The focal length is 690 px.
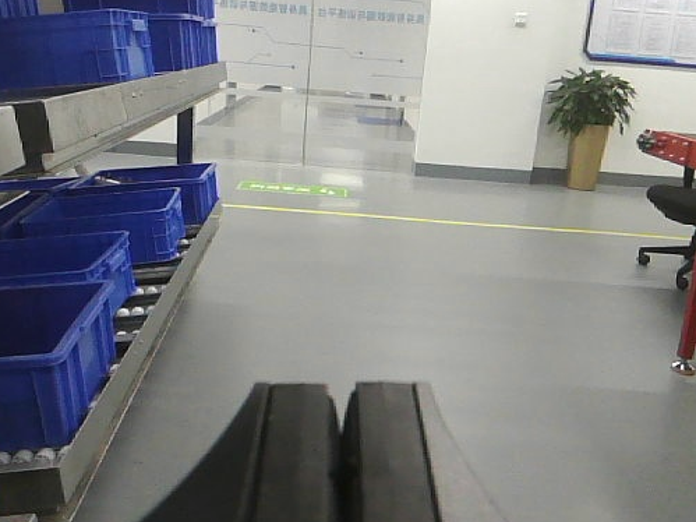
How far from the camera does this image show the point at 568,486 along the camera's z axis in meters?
1.772

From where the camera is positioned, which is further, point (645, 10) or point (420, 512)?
point (645, 10)

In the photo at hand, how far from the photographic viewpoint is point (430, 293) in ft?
9.834

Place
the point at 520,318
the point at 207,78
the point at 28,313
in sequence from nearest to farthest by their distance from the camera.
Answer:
1. the point at 28,313
2. the point at 207,78
3. the point at 520,318

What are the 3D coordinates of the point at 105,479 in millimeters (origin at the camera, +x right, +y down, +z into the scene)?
(-575, 517, 1641)

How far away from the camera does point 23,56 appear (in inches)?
58.08

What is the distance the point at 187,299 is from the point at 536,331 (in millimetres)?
1374

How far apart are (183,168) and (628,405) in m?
1.781

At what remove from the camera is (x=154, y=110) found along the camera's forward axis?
1.490 m

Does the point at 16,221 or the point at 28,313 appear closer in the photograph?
the point at 28,313

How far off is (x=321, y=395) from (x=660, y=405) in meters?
2.342

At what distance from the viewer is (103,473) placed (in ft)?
5.437

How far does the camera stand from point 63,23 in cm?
142.4

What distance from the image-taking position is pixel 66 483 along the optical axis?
1053 millimetres

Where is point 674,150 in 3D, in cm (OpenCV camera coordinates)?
(122.0, -41.7, 259.1)

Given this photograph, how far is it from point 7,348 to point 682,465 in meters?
1.706

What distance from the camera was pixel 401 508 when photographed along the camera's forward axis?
8.6 cm

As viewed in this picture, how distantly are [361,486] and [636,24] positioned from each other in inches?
244.87

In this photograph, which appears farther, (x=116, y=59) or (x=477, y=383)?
(x=477, y=383)

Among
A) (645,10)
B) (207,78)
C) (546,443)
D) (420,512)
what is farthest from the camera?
(645,10)

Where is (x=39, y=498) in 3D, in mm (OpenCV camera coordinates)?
(-461, 356, 1036)

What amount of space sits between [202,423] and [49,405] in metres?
0.836

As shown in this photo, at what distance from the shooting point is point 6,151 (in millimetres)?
781
